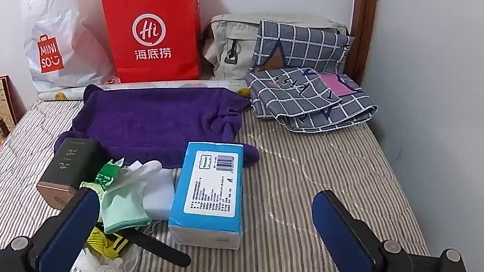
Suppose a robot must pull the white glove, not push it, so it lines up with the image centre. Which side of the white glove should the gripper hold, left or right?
right
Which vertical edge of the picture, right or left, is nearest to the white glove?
left
